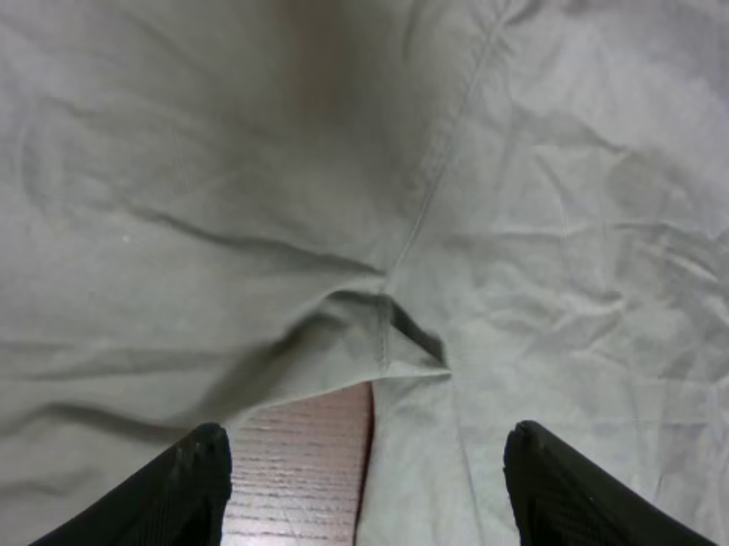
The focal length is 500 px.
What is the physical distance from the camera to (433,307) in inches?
9.31

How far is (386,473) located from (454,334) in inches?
2.89

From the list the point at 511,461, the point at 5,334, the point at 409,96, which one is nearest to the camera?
the point at 511,461

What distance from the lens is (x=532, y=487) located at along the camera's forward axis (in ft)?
0.269

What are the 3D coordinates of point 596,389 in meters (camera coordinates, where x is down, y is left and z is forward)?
(0.062, -0.123, 0.259)

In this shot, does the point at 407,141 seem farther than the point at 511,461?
Yes

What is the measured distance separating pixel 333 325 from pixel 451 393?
6.8 centimetres

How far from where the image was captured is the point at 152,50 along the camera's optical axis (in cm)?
20.5

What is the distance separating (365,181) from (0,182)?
14.7cm

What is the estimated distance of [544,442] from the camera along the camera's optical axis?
0.081 meters

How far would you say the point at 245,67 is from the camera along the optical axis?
0.703 ft

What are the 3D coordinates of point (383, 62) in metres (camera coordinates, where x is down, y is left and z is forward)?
(-0.098, -0.009, 0.229)

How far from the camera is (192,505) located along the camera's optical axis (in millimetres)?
76

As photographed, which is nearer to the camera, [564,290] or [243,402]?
[243,402]

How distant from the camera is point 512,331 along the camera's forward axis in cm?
24.7

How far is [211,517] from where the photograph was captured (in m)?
0.086

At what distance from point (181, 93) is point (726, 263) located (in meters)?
0.304

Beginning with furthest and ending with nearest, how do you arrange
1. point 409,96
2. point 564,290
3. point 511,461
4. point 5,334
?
1. point 564,290
2. point 409,96
3. point 5,334
4. point 511,461

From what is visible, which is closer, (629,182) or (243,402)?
(243,402)

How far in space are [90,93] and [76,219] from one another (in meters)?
0.051

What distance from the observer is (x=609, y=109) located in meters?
0.260

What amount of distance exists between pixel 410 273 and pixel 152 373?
0.397 ft

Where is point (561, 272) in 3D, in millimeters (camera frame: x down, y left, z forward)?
(0, -102, 253)

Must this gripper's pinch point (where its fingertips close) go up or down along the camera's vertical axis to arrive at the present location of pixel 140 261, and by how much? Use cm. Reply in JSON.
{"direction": "up", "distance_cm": 3.9}

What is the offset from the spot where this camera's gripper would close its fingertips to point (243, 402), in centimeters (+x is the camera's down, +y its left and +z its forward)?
(2.3, 5.3, 12.0)

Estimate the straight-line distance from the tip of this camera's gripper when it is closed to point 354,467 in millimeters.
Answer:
144

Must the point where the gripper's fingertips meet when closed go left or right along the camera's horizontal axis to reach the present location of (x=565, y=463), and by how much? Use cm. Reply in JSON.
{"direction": "right", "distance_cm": 3.0}
